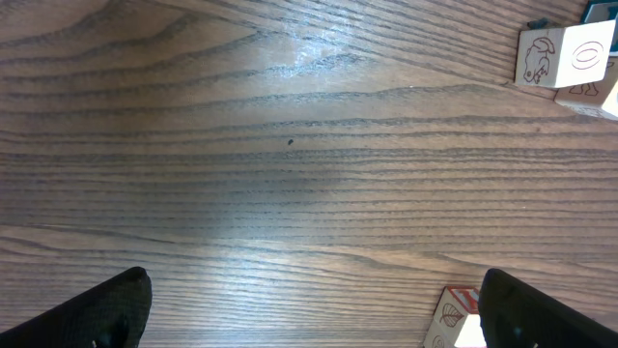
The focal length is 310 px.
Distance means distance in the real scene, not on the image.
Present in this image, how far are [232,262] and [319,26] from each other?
0.483 feet

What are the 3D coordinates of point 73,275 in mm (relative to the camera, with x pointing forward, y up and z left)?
(180, -58, 137)

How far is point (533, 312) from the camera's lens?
69 millimetres

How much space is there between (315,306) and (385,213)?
85mm

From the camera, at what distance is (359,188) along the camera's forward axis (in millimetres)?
198

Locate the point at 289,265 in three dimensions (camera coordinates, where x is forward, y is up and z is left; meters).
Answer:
(0.208, -0.060, 0.014)

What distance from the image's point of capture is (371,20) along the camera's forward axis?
0.539 feet

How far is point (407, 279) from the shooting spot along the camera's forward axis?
234 millimetres

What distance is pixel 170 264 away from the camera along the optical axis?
0.624 feet

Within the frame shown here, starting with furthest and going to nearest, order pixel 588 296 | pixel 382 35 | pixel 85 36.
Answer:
pixel 588 296 > pixel 382 35 > pixel 85 36

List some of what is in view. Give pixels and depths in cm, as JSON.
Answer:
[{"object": "cream cube", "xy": [565, 56], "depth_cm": 16.1}, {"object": "red-framed leaf cube", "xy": [453, 317], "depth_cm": 23.1}]

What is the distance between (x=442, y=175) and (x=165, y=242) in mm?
179

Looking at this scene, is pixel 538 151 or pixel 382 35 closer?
pixel 382 35

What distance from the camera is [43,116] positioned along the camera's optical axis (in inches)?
5.87

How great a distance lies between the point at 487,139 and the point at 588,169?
0.10 meters

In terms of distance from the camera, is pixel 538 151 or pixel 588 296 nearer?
pixel 538 151

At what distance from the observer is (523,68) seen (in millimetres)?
183

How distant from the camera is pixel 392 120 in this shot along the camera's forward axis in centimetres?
18.7
